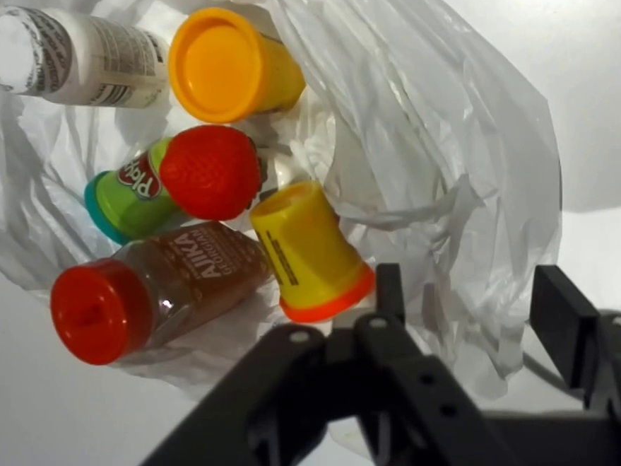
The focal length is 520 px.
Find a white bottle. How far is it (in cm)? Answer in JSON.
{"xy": [75, 59], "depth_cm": 24.8}
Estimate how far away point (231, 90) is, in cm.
23.7
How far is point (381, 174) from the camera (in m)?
0.213
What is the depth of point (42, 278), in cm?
27.3
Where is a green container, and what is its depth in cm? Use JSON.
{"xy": [132, 207], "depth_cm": 28.3}
